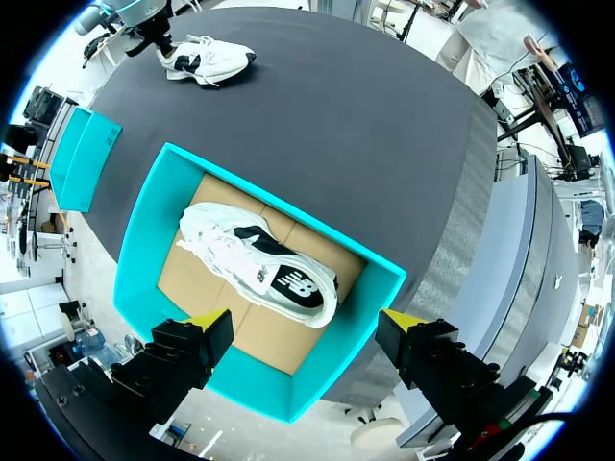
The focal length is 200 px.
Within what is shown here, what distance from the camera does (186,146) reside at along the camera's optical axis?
0.36 metres

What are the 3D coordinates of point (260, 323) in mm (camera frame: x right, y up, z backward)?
(-86, -167, -355)

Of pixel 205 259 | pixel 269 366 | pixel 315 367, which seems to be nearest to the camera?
pixel 205 259

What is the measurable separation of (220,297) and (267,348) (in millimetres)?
137

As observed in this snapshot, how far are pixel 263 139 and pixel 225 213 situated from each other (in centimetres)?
17.0

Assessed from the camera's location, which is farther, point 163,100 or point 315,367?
point 163,100

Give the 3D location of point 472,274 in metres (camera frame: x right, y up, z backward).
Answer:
(0.409, -0.096, -0.369)

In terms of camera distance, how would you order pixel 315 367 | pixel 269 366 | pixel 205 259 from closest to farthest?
1. pixel 205 259
2. pixel 315 367
3. pixel 269 366

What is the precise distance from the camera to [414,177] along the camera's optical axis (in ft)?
1.18

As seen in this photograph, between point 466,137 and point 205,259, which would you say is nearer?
point 205,259

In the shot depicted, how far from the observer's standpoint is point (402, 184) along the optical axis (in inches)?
14.13

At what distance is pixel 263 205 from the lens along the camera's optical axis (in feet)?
1.16

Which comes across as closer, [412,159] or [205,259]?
[205,259]

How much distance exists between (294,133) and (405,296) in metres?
0.39

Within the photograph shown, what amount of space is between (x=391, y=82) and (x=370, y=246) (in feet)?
1.33

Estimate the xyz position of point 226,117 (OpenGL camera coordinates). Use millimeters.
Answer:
(-172, 255, -362)

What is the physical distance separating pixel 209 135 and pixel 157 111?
23.5cm

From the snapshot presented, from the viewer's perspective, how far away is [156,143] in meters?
0.36

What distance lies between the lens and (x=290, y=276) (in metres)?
0.30

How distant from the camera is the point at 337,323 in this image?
326mm

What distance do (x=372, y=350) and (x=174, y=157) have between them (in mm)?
505

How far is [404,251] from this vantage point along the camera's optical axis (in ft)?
1.18

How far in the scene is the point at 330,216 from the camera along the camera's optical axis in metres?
0.36
